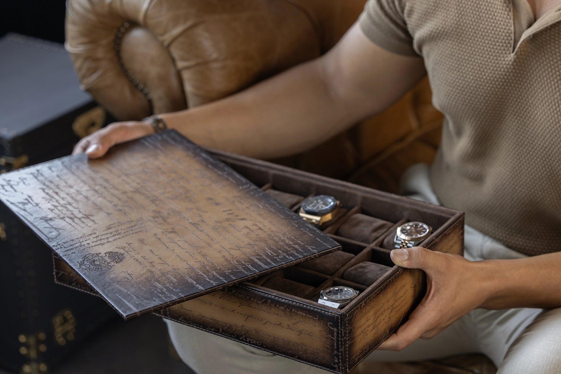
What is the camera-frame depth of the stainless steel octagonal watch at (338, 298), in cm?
158.2
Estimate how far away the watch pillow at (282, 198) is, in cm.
179.2
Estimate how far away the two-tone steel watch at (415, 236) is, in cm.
167.7
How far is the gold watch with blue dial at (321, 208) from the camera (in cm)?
174.6
